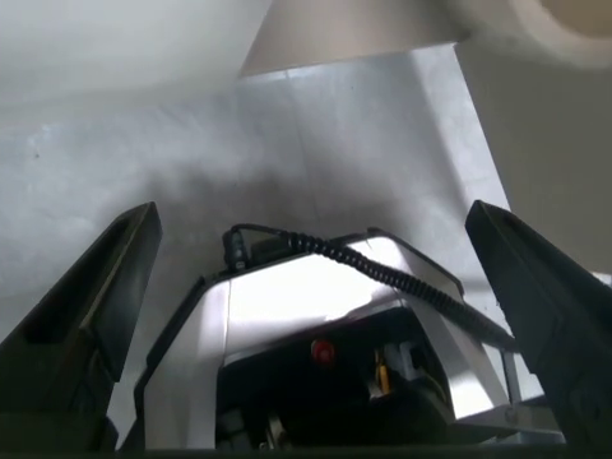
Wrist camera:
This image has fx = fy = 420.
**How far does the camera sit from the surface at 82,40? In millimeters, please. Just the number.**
291

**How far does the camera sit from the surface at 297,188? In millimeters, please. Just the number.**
714

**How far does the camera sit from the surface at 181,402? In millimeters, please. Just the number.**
474

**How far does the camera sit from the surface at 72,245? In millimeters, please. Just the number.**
621

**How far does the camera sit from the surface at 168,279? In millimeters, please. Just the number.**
676

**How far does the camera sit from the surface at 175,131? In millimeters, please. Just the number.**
641

